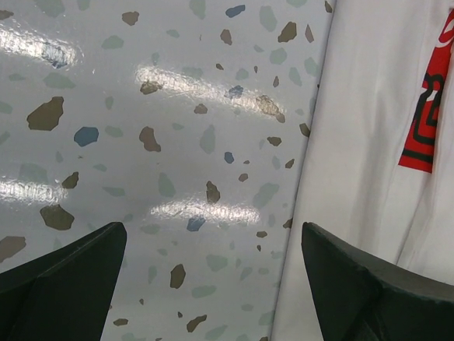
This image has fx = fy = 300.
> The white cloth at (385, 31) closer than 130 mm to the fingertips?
No
